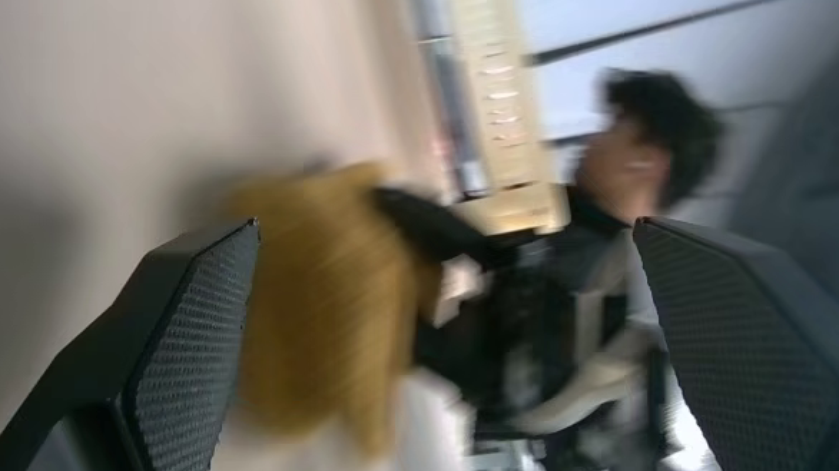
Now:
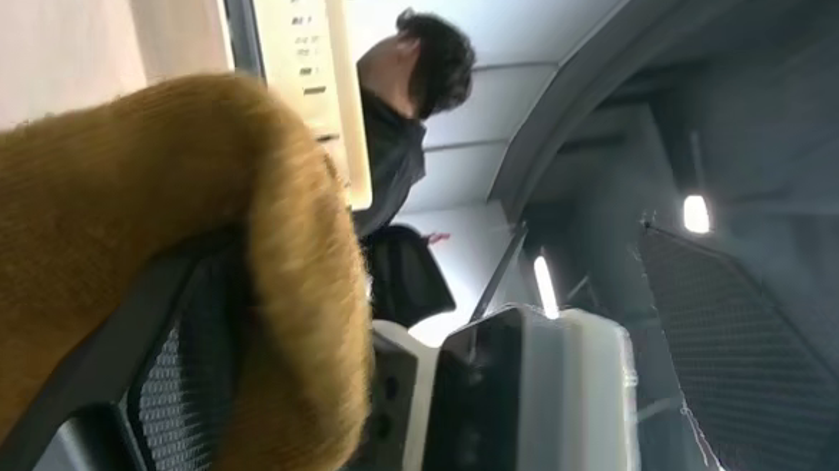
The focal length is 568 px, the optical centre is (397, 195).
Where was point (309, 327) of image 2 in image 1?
moved
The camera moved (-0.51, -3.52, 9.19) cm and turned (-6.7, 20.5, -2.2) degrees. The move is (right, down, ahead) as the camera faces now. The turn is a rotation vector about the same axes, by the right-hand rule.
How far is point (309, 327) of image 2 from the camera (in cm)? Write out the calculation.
In image 1: it moved, so can't triangulate
Depth ≈ 8.0 cm
